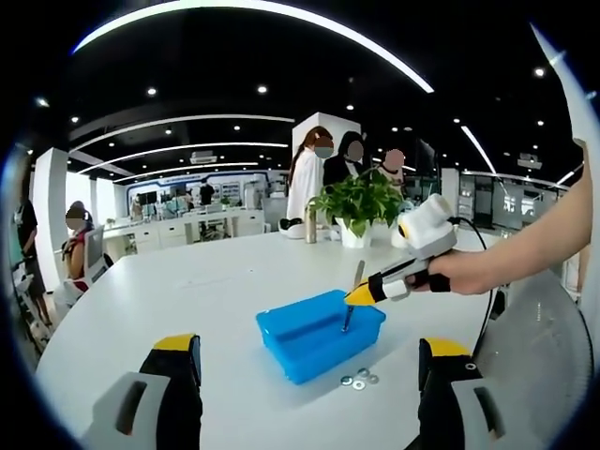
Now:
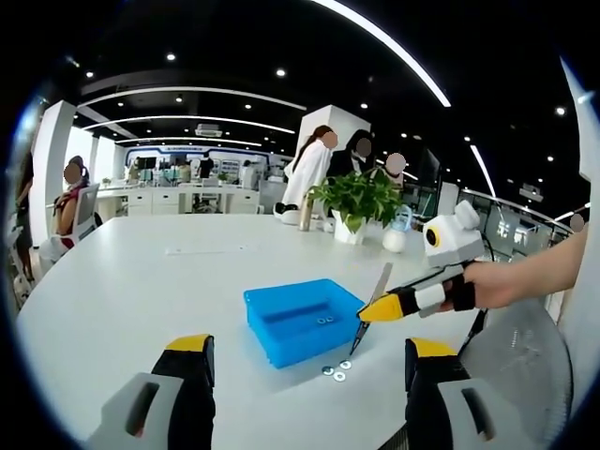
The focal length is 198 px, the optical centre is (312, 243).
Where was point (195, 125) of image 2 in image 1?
[189, 154]
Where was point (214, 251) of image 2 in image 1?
[224, 277]
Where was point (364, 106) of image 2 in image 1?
[350, 108]
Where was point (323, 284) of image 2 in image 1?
[334, 295]
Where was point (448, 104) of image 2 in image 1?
[431, 90]
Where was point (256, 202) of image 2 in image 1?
[262, 221]
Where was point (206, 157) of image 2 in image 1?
[205, 183]
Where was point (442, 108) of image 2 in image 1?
[425, 95]
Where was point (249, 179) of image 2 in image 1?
[252, 199]
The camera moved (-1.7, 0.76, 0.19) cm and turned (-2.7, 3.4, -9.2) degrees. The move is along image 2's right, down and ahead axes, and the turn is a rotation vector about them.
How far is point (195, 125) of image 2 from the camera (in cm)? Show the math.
Match in image 1: (189, 154)
Lens distortion: too large to triangulate
Depth by eye ~ 366.8 cm
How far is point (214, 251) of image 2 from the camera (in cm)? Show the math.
Match in image 1: (224, 277)
Lens distortion: too large to triangulate
Depth by eye ~ 53.8 cm
